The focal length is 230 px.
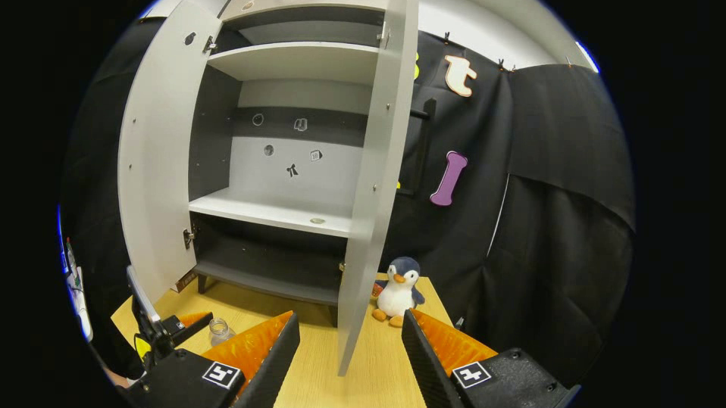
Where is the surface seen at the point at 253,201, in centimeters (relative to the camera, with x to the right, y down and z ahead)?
(-28.2, -1.5, 55.0)

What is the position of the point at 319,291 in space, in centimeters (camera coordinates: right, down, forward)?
(-10.5, 24.0, 51.4)

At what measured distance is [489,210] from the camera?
3.575ft

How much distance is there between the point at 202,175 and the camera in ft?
1.669

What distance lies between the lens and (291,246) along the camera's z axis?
2.366 ft

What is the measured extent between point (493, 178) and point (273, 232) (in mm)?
1079

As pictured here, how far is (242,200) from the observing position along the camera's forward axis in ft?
1.801

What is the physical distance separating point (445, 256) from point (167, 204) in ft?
4.053

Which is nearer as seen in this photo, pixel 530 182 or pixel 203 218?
pixel 203 218

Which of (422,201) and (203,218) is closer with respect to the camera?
(203,218)

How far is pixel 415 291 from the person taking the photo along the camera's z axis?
0.593 metres

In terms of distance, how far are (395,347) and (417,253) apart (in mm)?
709

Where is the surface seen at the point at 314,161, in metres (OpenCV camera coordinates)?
(-0.135, -0.140, 0.634)

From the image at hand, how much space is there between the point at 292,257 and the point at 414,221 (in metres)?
0.642

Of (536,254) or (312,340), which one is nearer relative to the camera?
(312,340)

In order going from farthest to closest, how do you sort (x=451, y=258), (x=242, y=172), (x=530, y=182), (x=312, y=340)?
(x=451, y=258), (x=530, y=182), (x=242, y=172), (x=312, y=340)

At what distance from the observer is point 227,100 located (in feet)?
1.699

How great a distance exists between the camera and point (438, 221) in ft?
3.625

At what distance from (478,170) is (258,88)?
104.3 centimetres

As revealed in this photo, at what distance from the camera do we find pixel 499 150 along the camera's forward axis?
3.337 ft

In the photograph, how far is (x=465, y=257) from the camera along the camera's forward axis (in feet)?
3.782

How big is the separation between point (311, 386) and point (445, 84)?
1.381 meters

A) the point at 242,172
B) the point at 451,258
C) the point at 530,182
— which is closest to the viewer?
the point at 242,172
